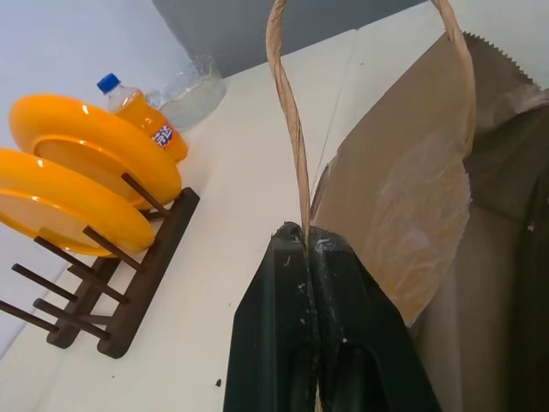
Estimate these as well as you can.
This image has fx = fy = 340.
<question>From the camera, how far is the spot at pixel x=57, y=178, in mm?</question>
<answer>Roughly 261 mm.</answer>
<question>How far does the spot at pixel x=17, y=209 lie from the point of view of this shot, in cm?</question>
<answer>Roughly 31.2 cm.</answer>
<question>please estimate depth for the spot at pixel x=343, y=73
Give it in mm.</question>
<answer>Roughly 463 mm.</answer>
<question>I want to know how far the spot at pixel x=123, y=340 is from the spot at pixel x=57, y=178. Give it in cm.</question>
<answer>Roughly 16.4 cm.</answer>
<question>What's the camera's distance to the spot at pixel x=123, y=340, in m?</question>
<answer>Roughly 0.322 m.</answer>
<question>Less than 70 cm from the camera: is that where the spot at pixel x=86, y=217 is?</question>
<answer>Yes.</answer>
